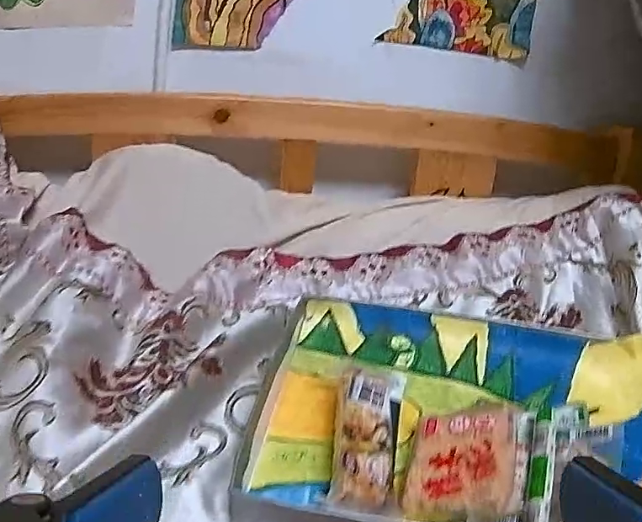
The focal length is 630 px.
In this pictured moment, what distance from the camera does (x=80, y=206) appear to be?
0.69 metres

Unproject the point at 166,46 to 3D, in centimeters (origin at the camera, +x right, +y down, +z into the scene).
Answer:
(-22.1, -30.5, 83.3)

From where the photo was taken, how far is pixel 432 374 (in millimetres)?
542

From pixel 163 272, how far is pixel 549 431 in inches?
17.70

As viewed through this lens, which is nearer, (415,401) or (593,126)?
(415,401)

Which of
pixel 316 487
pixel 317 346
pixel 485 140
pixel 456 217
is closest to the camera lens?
pixel 316 487

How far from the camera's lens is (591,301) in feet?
2.14

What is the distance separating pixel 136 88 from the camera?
84.7cm

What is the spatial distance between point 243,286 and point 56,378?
25.4 cm

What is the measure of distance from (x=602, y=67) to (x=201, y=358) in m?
0.78

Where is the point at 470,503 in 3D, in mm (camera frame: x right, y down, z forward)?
(95, 154, 370)

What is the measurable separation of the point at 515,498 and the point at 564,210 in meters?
0.52

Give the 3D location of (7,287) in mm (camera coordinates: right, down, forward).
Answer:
(-311, 21, 563)

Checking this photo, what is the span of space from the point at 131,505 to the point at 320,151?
0.77m

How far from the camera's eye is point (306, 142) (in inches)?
33.26

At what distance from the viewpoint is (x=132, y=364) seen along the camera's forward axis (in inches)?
21.48

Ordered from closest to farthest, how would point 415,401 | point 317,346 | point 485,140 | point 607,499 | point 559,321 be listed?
point 607,499, point 415,401, point 317,346, point 559,321, point 485,140

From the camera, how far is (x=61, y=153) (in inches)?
31.72

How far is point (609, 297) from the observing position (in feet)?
2.15

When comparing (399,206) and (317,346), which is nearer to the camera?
(317,346)

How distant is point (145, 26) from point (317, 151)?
309mm

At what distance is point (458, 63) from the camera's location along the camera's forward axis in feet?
2.92
